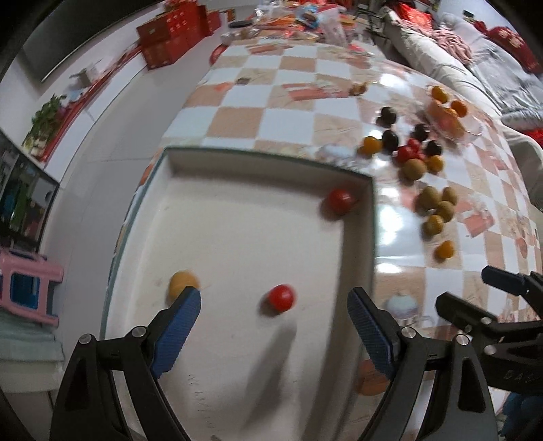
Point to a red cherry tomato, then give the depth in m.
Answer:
(281,298), 0.150 m

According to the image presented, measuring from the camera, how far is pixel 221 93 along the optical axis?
266 millimetres

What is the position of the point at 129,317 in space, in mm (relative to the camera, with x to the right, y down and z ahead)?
(-143, 86, 160)

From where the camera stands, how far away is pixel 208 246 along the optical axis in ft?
0.603

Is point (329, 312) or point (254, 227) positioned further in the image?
point (254, 227)

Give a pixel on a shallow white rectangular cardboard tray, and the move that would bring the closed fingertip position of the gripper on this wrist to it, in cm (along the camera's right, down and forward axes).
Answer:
(210, 189), offset (-6.4, -7.8, 7.4)

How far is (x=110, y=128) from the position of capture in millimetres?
1054

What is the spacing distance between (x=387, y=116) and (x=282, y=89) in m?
0.162

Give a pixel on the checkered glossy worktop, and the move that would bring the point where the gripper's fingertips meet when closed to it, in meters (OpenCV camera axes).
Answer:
[291, 98], offset (0.026, -0.226, 0.127)

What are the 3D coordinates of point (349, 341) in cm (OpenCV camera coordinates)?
(6.2, 9.1, 14.8)

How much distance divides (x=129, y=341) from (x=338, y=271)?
16.2cm

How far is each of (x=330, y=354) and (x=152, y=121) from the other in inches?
57.04

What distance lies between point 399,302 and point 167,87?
1.803 m

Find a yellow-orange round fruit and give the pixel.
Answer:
(182, 284)

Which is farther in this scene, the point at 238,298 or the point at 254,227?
the point at 254,227

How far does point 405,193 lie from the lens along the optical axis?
205 mm

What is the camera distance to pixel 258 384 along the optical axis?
0.140 m

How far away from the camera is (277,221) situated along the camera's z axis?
191mm

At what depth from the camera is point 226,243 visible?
0.185 metres

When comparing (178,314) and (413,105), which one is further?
(413,105)

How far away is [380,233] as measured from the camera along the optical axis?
189 millimetres
